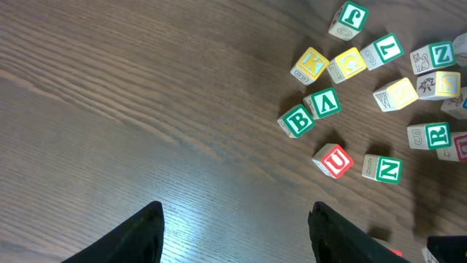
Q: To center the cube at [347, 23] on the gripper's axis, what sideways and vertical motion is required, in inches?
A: The gripper should go 5.3 in right and 2.6 in up.
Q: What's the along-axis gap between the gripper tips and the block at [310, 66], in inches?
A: Around 8.5 in to go.
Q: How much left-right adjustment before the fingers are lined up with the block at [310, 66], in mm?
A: It comes to 89 mm right.
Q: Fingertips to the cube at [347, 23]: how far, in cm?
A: 28.3 cm, roughly.
